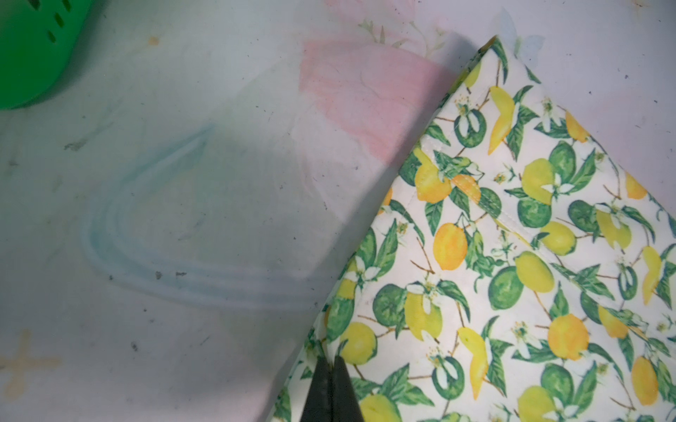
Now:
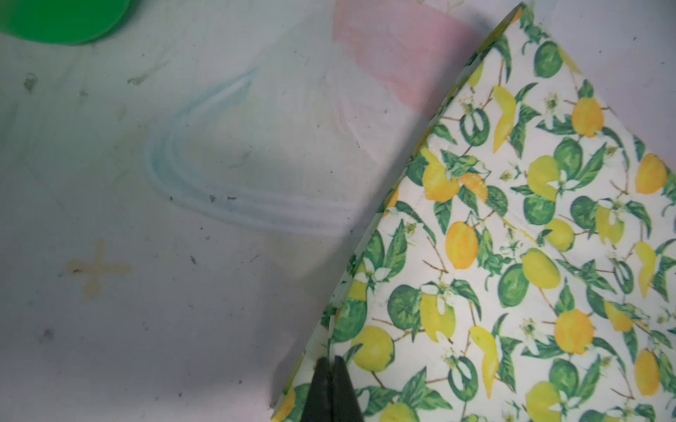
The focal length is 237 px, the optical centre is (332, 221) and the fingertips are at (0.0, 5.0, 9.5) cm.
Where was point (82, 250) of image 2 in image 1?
[5, 345]
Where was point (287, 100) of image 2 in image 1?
[246, 159]
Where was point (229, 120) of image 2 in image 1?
[180, 185]
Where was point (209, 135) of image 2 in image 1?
[156, 203]
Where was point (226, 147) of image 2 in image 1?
[175, 216]
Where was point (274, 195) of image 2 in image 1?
[229, 268]
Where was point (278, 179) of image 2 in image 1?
[234, 249]
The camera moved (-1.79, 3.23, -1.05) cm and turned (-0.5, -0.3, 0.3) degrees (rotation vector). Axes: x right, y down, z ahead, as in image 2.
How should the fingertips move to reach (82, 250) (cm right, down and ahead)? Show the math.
Match in image 1: (5, 345)
Lens distortion: small
With the camera's turn undone = (5, 345) rotated by (0.5, 0.3, -0.3) degrees = (11, 343)
Disparity in y = 343 - 250 = 93 px
Pixels from centre = 343 - 221 = 122 px
Depth = (focal length × move down - pixels from centre × move ahead) / disparity = (237 × 3.23 - 122 × (-1.05)) / 93 = (765.51 - (-128.1)) / 93 = 893.61 / 93 = 9.6 cm
Right of the camera = (x - centre x) × depth / focal length = (82 - 332) × 9.6 / 237 = -10.1 cm
Down from the camera = (y - centre y) × depth / focal length = (250 - 221) × 9.6 / 237 = 1.2 cm
From the fingertips = (right, down, depth) - fingertips = (-10.1, 1.2, 9.6) - (0.0, 5.0, 9.5) = (-10.1, -3.8, 0.1) cm
Would closing now pinch that exact spot? no
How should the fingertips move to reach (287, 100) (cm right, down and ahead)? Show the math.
Match in image 1: (246, 159)
Lens distortion: small
With the camera's turn undone = (246, 159) rotated by (0.5, 0.3, -0.3) degrees = (247, 157)
Disparity in y = 157 - 100 = 57 px
Pixels from centre = 157 - 221 = -64 px
Depth = (focal length × move down - pixels from centre × move ahead) / disparity = (237 × 3.23 - (-64) × (-1.05)) / 57 = (765.51 - 67.2) / 57 = 698.31 / 57 = 12.3 cm
Right of the camera ≈ -2.3 cm
Down from the camera ≈ -5.9 cm
From the fingertips = (right, down, depth) - fingertips = (-2.3, -5.9, 12.3) - (0.0, 5.0, 9.5) = (-2.3, -10.9, 2.8) cm
Would closing now pinch that exact spot? no
